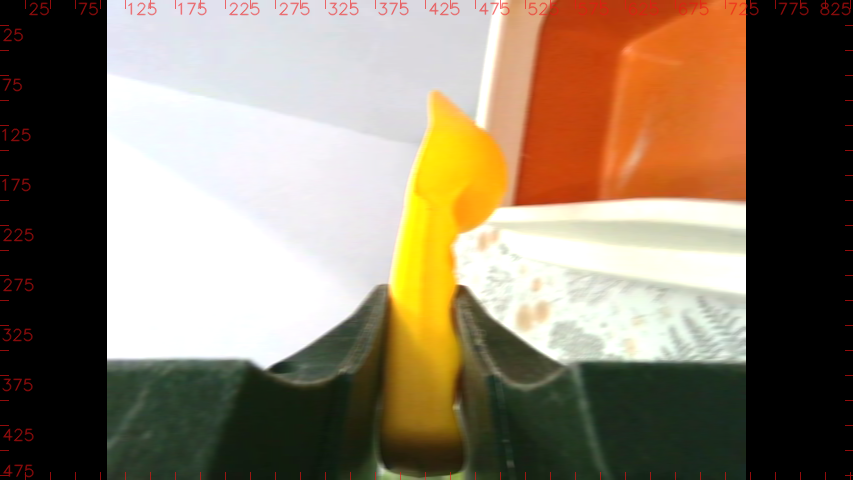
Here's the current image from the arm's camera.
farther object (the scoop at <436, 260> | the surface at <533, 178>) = surface at <533, 178>
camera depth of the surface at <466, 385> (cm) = 9.3
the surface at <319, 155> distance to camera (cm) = 90.2
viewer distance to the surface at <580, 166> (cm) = 43.7
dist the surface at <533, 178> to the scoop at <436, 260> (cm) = 31.5
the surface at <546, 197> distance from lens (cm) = 43.2
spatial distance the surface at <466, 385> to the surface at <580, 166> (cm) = 39.9
